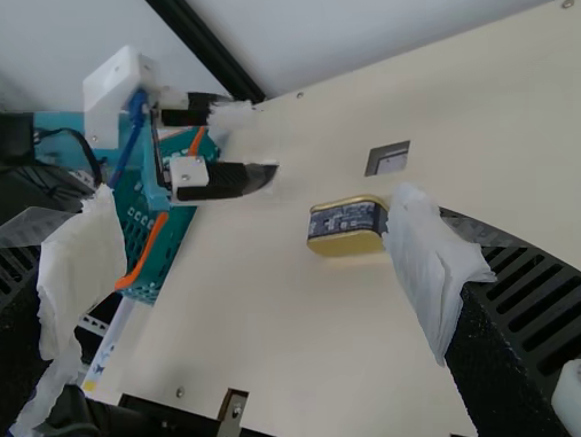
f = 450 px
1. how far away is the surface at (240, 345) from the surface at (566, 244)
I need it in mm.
398
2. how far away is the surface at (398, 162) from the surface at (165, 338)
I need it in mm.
441
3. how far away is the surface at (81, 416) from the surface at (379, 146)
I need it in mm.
511
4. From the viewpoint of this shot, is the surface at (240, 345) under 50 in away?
yep
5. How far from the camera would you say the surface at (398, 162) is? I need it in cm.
61.4
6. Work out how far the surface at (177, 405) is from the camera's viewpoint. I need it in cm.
60.9
